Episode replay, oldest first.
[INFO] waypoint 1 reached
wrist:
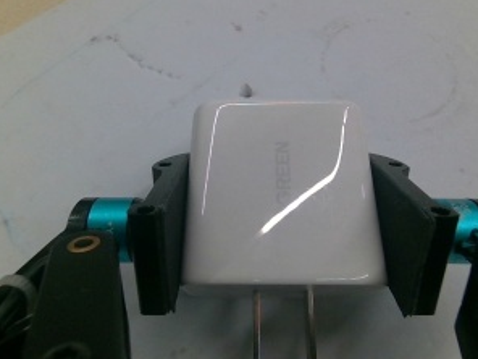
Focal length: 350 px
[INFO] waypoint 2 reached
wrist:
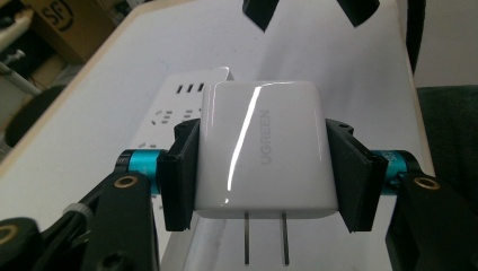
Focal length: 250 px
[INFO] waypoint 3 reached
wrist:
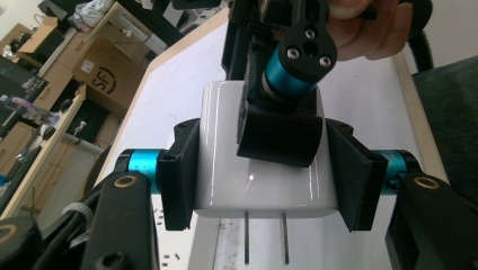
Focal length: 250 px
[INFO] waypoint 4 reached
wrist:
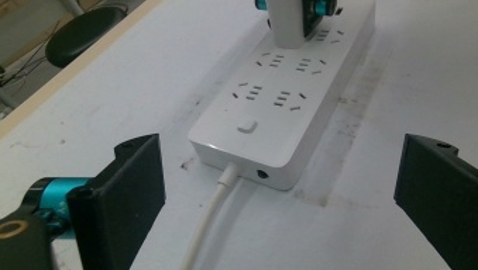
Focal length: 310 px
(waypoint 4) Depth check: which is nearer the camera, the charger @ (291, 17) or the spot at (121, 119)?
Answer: charger @ (291, 17)
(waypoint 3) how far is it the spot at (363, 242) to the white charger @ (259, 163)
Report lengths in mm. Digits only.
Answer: 122
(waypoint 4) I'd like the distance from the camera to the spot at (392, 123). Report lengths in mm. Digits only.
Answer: 231
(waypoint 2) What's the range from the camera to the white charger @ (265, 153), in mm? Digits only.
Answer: 79
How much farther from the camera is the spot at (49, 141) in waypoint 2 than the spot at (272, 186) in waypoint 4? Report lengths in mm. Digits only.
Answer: 145
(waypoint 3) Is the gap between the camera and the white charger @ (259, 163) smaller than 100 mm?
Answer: yes
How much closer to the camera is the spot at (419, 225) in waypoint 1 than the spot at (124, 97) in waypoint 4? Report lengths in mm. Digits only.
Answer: 285
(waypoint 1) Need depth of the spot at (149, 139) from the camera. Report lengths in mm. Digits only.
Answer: 126
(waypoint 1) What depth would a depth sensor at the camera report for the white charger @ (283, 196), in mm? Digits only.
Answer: 77
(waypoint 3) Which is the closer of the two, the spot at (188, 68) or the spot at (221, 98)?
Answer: spot at (221, 98)
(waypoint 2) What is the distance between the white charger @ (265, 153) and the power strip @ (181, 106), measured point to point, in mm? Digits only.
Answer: 195
